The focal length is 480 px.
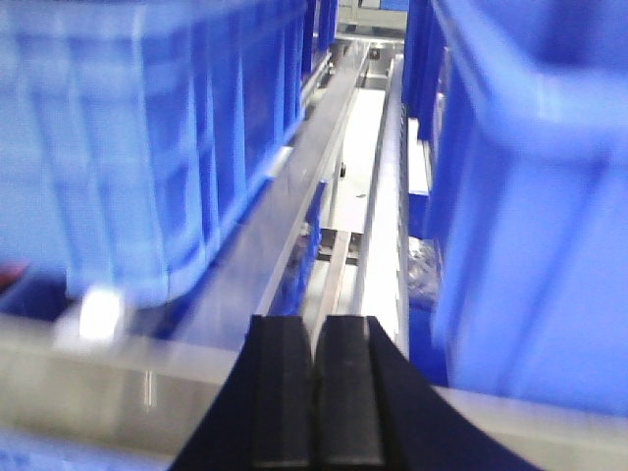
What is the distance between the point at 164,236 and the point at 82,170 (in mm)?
57

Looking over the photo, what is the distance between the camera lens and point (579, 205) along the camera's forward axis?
17.5 cm

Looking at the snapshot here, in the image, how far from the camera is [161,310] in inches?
10.97

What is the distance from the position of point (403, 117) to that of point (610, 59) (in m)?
0.234

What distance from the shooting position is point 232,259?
31.6cm

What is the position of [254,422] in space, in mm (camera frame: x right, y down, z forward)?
(-9, 32, 77)

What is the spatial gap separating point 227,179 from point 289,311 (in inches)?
4.25

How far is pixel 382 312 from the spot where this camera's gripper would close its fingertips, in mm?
187

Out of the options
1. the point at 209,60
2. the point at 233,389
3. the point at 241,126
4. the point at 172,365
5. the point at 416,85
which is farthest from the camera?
the point at 416,85

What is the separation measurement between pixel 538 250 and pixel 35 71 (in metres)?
0.232

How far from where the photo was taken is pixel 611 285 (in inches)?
7.59

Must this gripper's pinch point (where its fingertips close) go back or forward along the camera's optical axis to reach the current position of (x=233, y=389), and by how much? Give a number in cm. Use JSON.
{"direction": "back", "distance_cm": 3.5}

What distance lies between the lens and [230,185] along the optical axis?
36.8cm

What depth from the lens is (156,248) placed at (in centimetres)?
28.3

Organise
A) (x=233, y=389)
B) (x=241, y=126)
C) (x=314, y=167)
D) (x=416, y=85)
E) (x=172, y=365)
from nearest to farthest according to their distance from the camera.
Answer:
(x=233, y=389)
(x=172, y=365)
(x=241, y=126)
(x=314, y=167)
(x=416, y=85)

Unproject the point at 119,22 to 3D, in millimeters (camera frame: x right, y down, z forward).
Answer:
(-85, -87, 215)

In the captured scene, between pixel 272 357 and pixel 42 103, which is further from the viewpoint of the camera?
pixel 42 103

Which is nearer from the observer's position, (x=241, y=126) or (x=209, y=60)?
(x=209, y=60)

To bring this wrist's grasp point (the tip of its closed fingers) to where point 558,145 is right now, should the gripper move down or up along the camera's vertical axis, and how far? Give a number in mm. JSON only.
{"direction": "up", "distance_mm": 54}

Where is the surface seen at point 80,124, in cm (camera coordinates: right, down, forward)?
(-11.3, -4.7, 23.9)

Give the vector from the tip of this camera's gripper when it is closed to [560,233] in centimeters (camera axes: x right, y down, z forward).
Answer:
(9.2, -2.5, 6.4)

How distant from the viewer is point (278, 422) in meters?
0.078

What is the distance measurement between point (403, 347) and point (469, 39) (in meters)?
0.164

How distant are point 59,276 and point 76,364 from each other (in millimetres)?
77

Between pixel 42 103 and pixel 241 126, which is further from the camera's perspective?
pixel 241 126

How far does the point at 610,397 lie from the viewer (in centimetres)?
22.7

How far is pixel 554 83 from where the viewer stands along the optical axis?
6.29 inches
